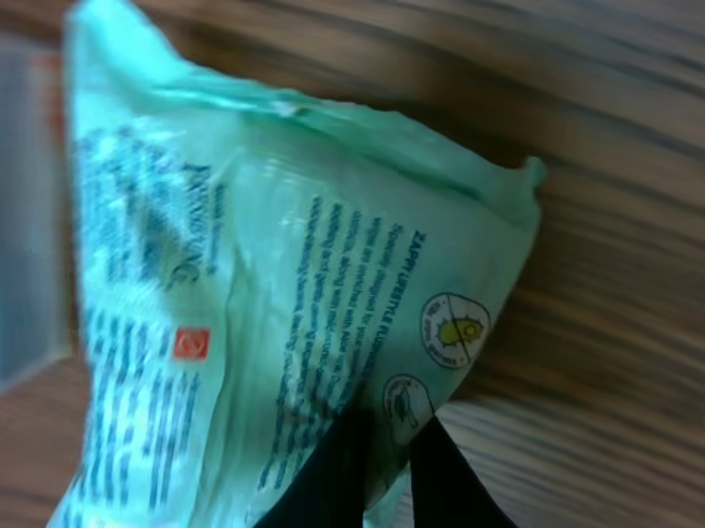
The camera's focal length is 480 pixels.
Q1. Operator question: how far should I jog the arm left/right and up/down to center on the teal packet at (304, 236)?
A1. Left 0.016 meters / up 0.038 meters

Q2. How far does the hand need to go straight ahead to be even with the teal packet at (304, 236)?
A2. 0.011 meters

